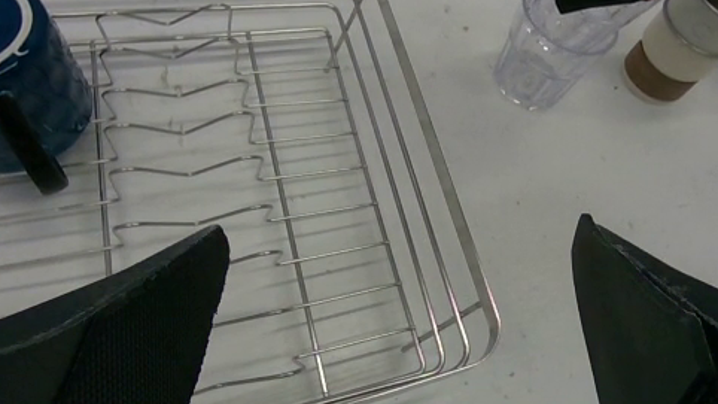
### Would rotating the camera to the right push the standing tumbler near [528, 69] further from the centre of view?
no

### If the arm drove the camera straight at either of the dark blue mug near [3, 81] or the standing tumbler near [528, 69] at the same speed, which would leave less time to stop before impact?
the dark blue mug

### Is nudging the brown-tan cup near [682, 29] to the right in the camera frame the way to close the gap between it and the gripper?
no

### Should someone push the dark blue mug near [3, 81] rightward, as the camera sees it, to bring it within the gripper's reach?
yes

### After the wrist spins the camera half a turn around its viewing axis, where would the brown-tan cup near [682, 29] be relative to the dark blue mug near [3, 81]: left or right?
left

### Suppose a lens blur is added that grows stronger with distance from the camera. Which of the dark blue mug near [3, 81] or the standing tumbler near [528, 69] would be less blurred?
the dark blue mug

